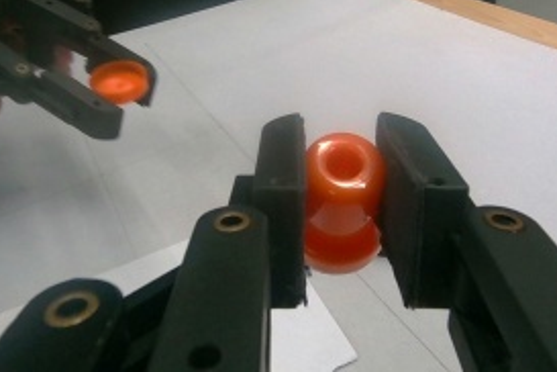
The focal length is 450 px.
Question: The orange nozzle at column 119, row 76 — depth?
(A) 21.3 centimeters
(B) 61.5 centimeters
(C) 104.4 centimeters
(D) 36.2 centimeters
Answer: (A) 21.3 centimeters

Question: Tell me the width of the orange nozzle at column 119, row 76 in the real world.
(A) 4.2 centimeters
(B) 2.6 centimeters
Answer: (B) 2.6 centimeters

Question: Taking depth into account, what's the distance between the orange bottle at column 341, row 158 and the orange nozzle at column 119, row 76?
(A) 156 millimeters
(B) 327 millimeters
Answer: (A) 156 millimeters

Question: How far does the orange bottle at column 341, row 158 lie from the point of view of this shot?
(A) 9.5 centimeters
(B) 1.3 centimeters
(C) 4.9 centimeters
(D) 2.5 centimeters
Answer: (A) 9.5 centimeters

